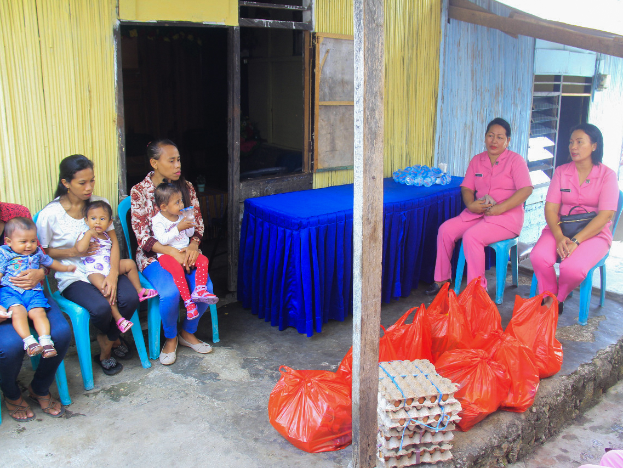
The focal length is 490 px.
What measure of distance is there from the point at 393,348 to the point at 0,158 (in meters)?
2.57

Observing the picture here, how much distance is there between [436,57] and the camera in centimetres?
509

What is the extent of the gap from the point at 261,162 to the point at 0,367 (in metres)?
4.13

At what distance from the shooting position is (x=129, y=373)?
3.09m

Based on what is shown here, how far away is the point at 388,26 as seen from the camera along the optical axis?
4.59 metres

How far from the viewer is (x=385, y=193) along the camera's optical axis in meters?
4.28

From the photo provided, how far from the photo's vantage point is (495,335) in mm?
2851

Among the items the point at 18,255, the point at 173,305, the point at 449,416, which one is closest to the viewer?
the point at 449,416

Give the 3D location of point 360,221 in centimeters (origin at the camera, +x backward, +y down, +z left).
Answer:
(-206, -5, -20)

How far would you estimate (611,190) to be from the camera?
3.72 meters

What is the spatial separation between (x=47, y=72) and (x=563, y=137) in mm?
7142

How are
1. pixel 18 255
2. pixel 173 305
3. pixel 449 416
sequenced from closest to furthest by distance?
pixel 449 416 → pixel 18 255 → pixel 173 305

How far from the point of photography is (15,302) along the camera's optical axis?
2.59m

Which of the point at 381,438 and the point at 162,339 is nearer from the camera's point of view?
the point at 381,438

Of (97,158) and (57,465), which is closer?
(57,465)

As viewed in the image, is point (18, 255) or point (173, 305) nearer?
point (18, 255)

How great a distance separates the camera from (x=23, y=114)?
296cm

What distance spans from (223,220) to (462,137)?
2.90 m

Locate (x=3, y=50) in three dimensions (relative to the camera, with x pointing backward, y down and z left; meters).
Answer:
(-2.82, -1.06, 1.78)

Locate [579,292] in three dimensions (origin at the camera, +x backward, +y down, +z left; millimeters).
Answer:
(-4352, 509, -2345)

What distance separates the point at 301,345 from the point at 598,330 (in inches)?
87.6

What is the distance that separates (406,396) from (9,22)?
2.96 metres

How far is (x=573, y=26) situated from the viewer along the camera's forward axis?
14.6 ft
